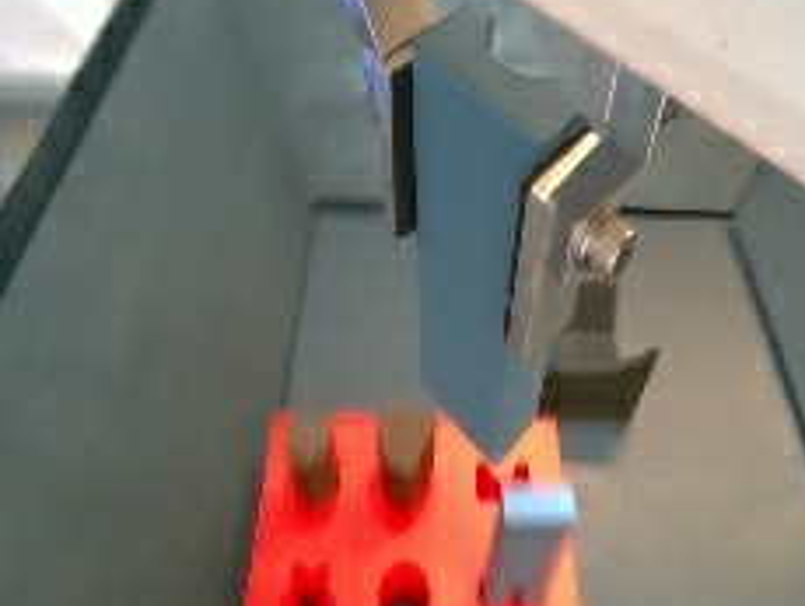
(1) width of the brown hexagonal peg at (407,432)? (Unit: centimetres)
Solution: 3.7 cm, roughly.
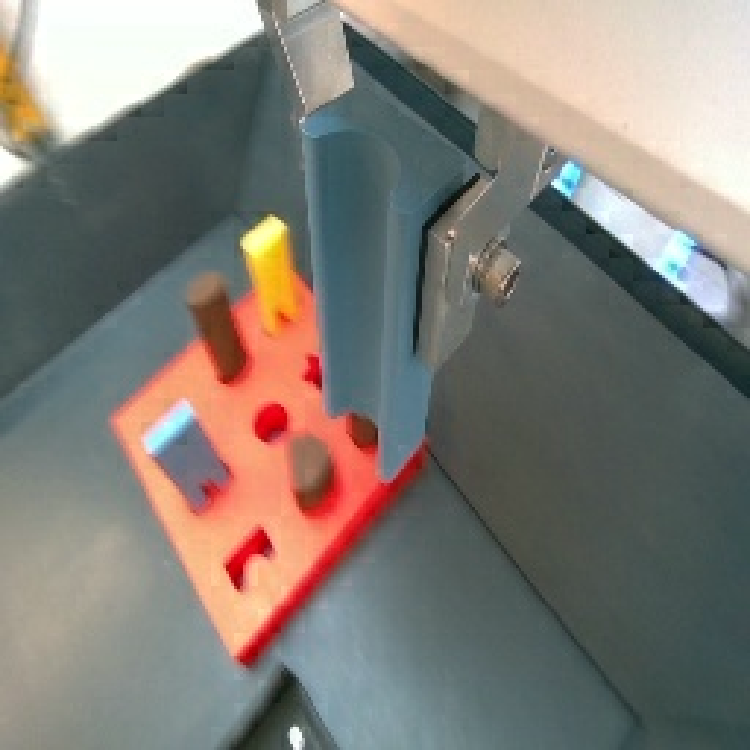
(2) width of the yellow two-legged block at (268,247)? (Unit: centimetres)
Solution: 3.9 cm, roughly.
